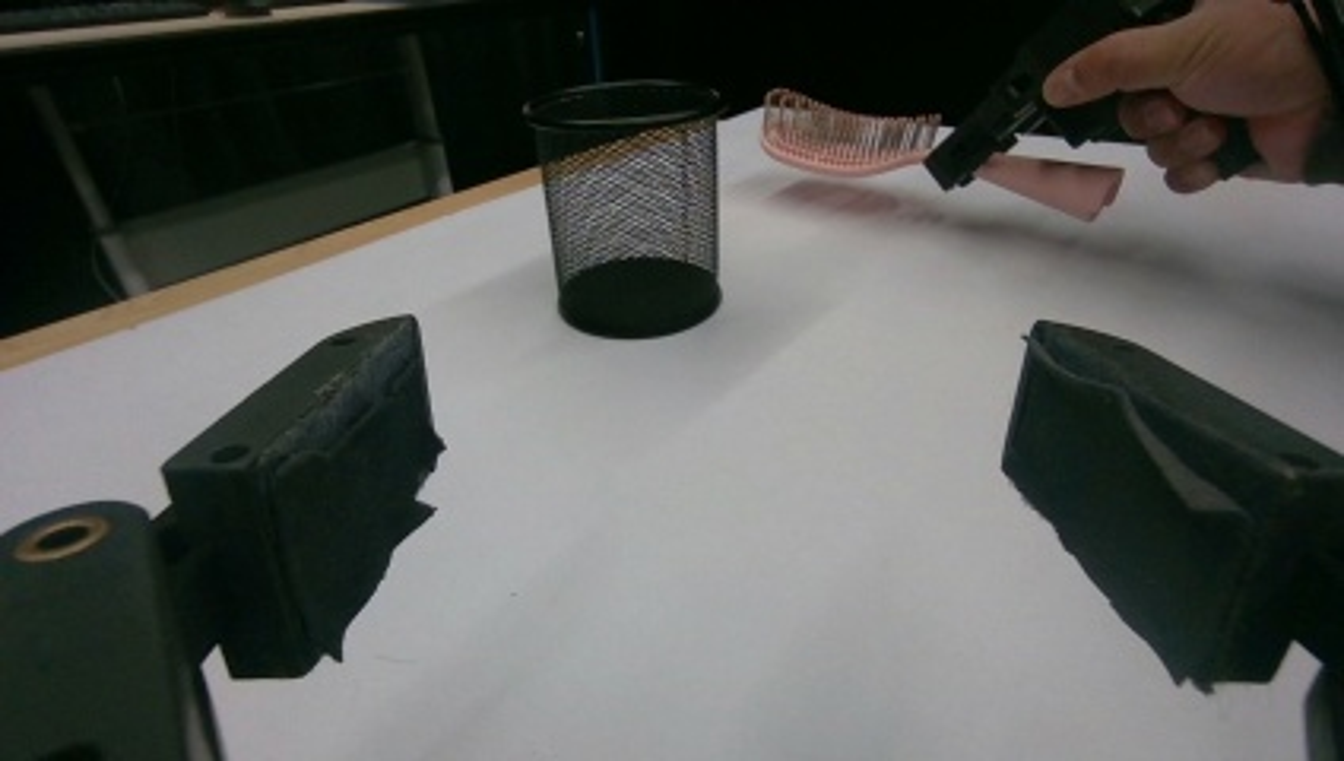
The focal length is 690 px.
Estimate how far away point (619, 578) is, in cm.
20.7
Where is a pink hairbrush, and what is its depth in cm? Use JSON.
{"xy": [819, 137], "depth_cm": 45.6}
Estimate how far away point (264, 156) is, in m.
1.710
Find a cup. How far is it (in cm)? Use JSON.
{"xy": [629, 134], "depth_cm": 27.2}
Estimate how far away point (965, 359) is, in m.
0.300
